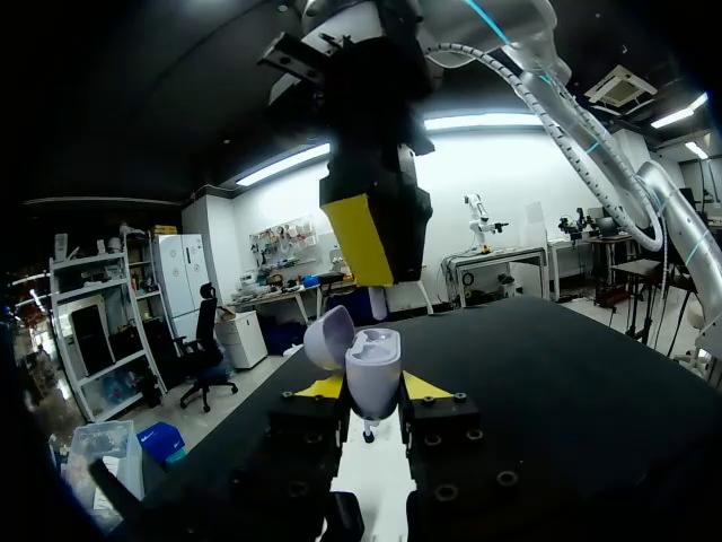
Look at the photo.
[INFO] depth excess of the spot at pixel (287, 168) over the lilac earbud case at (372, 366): 3.08 meters
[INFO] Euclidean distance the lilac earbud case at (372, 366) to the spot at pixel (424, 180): 3.14 meters
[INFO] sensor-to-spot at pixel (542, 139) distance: 2.45 meters
